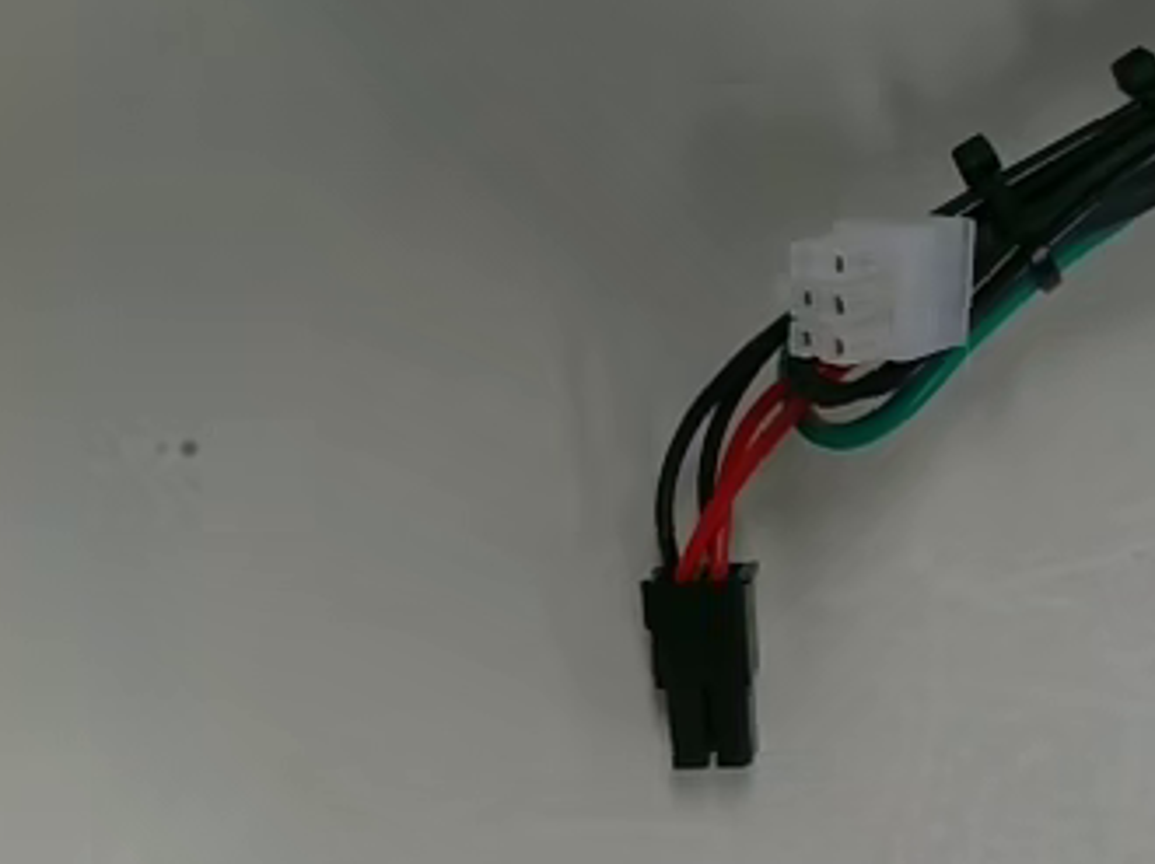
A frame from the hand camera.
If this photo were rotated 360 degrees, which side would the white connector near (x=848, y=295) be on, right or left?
right
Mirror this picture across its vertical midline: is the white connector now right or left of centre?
left
